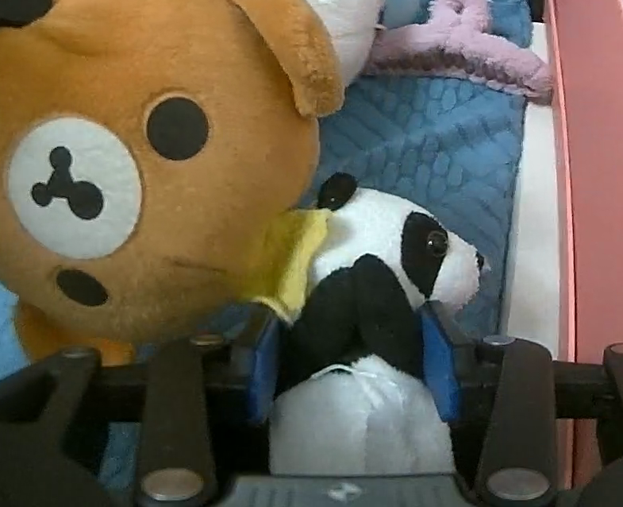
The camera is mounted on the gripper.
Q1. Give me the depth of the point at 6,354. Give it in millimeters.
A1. 254

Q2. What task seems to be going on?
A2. Picking up or placing plush toys

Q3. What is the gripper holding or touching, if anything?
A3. The gripper has a black-and-white panda plush between its jaws.

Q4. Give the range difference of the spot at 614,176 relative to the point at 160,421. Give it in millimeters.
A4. 92

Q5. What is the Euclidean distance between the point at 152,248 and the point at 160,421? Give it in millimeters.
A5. 83

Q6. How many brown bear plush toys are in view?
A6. One

